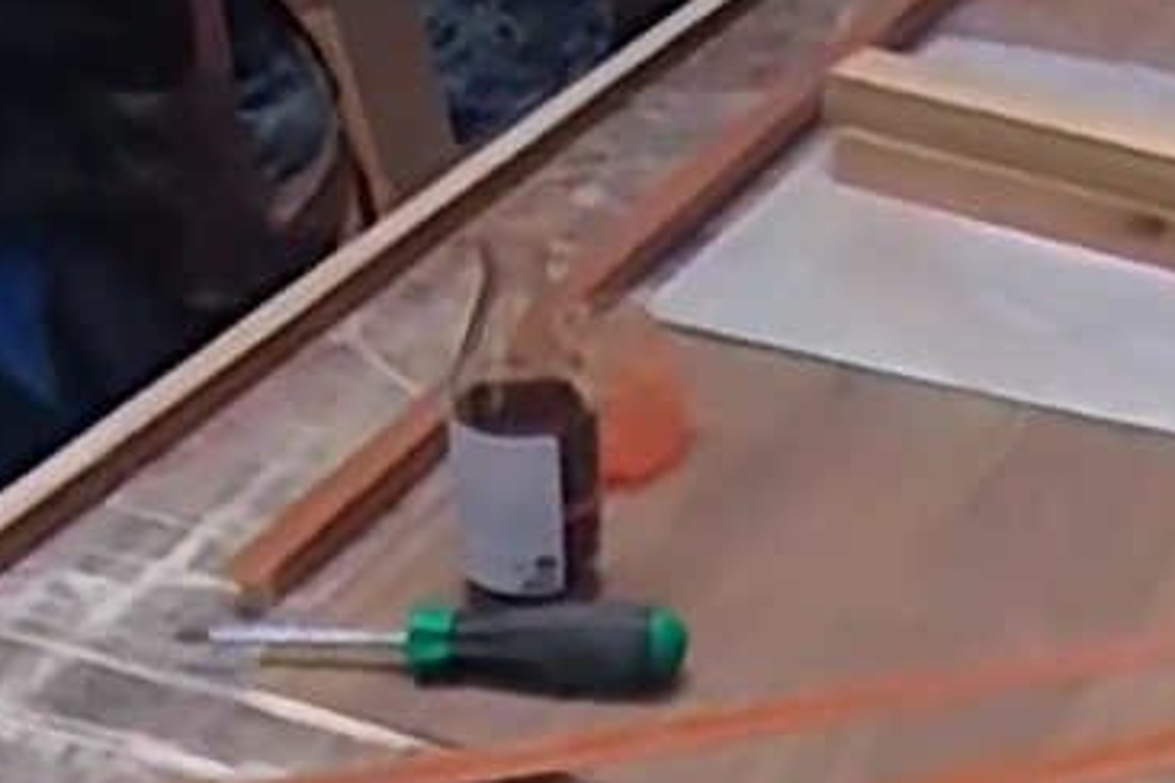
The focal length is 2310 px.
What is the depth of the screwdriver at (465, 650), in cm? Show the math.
Edges: (186, 632), (686, 660)
True size across the view ≈ 20.6 cm
Size in the image = √((686 − 186)² + (660 − 632)²) = 501 px
Distance = focal length × true size ÷ size in the image = 2310 × 20.6 ÷ 501 = 95.0 cm
